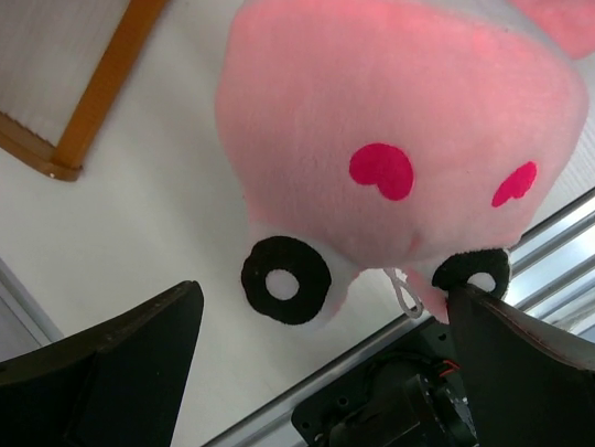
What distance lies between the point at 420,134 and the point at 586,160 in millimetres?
292

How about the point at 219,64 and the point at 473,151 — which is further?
the point at 219,64

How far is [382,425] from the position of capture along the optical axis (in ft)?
0.773

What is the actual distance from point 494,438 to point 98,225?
0.351m

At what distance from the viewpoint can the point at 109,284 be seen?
0.380 metres

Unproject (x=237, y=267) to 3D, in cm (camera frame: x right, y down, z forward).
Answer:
(-5.0, 3.7, 36.4)

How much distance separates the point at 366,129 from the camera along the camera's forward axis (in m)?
0.102

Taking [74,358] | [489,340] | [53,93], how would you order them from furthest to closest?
[53,93], [489,340], [74,358]

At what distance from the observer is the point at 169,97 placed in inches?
13.79

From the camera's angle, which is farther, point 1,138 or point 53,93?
point 53,93

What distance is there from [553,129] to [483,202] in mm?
23

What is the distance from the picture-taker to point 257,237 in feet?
0.405

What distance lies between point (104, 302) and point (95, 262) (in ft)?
0.121

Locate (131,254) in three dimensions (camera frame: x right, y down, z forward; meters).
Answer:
(-0.141, 0.027, 0.374)

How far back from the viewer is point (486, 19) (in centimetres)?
9.5

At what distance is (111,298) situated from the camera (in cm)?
38.2

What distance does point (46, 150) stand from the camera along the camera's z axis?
1.149ft

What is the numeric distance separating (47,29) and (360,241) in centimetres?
35.6

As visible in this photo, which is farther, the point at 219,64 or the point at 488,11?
the point at 219,64

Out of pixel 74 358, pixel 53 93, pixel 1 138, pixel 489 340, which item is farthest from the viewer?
pixel 53 93

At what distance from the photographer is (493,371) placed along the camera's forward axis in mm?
105

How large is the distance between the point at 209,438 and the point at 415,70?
1.276 feet

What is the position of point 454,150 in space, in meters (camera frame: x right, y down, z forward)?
(0.037, -0.017, 0.100)
